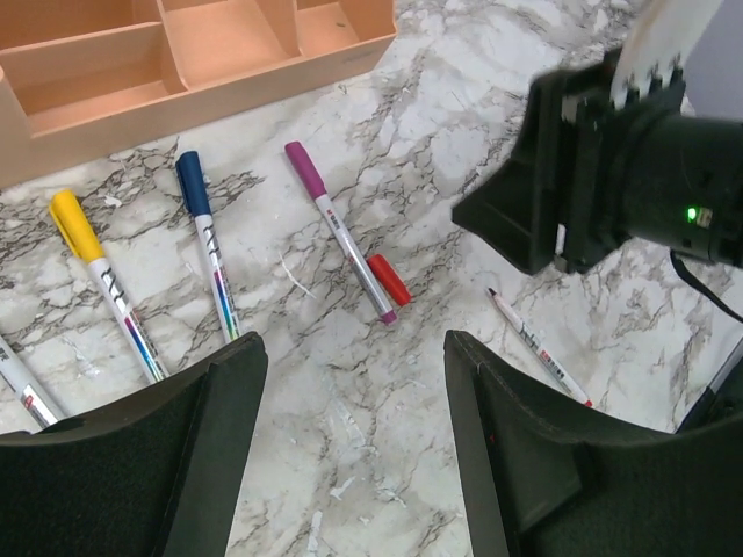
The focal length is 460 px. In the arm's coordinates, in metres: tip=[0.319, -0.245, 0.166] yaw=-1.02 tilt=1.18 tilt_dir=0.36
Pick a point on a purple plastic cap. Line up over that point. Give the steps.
Purple plastic cap: pixel (297, 156)
Going straight down, the gripper lands at: (262, 373)
Error right in the image ≈ 0.013 m
Error up in the image ≈ 0.146 m
Image right, in the arm's axes = (cos(yaw), sin(yaw)) = (cos(-1.02), sin(-1.02)) = (0.523, -0.852)
Image up, in the arm's axes = (-sin(yaw), cos(yaw)) = (0.852, 0.523)
Move = error right × image right + error up × image up = 0.013 × (0.523, -0.852) + 0.146 × (0.852, 0.523) = (0.131, 0.065) m
Target = tip + move = (0.319, -0.245) + (0.131, 0.065) = (0.450, -0.180) m
Distance to move = √(0.131² + 0.065²) = 0.146 m
Lined up before the move (within 0.02 m)? 0.146 ≥ 0.02, so no
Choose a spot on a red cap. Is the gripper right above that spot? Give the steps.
Red cap: pixel (380, 267)
Going straight down, the gripper lands at: (262, 373)
Error right in the image ≈ 0.076 m
Error up in the image ≈ 0.074 m
Image right, in the arm's axes = (cos(yaw), sin(yaw)) = (cos(-1.02), sin(-1.02)) = (0.523, -0.852)
Image up, in the arm's axes = (-sin(yaw), cos(yaw)) = (0.852, 0.523)
Move = error right × image right + error up × image up = 0.076 × (0.523, -0.852) + 0.074 × (0.852, 0.523) = (0.103, -0.026) m
Target = tip + move = (0.319, -0.245) + (0.103, -0.026) = (0.422, -0.271) m
Distance to move = √(0.103² + (-0.026)²) = 0.106 m
Lined up (within 0.02 m)? 0.106 ≥ 0.02, so no
